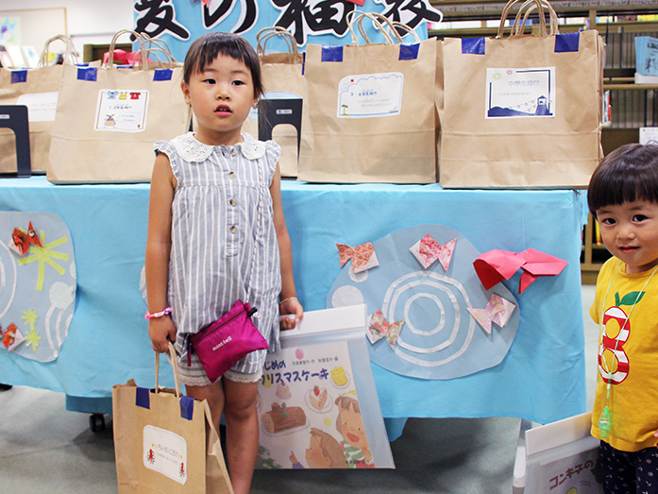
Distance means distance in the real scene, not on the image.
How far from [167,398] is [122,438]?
0.19 metres

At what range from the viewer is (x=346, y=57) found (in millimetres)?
1575

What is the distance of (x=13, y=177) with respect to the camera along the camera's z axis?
6.78 ft

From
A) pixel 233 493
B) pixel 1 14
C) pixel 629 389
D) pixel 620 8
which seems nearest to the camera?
pixel 629 389

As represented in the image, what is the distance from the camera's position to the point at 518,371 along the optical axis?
1435 mm

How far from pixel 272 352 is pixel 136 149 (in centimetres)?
64

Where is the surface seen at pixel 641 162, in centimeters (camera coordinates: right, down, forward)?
(49, -13, 105)

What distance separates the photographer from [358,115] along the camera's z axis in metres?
1.57

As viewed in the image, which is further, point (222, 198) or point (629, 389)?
point (222, 198)

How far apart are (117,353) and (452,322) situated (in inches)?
32.5

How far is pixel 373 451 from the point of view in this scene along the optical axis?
58.1 inches

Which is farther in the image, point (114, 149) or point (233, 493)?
point (114, 149)

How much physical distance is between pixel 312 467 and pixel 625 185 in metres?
0.92

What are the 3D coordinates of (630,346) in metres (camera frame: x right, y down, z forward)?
(0.49, 0.16, 1.09)

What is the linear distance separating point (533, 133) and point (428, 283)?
1.27 feet

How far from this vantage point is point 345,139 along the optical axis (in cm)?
159

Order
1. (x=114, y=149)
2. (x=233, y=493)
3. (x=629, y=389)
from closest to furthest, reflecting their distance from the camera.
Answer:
(x=629, y=389) → (x=233, y=493) → (x=114, y=149)

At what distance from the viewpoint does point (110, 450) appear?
1879 millimetres

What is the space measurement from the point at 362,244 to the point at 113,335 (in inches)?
26.1

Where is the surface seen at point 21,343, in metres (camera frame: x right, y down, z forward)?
(-0.79, 0.25, 1.75)

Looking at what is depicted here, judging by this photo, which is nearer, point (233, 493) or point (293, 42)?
point (233, 493)

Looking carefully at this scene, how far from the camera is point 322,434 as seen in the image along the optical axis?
151 centimetres

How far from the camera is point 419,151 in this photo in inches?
61.1
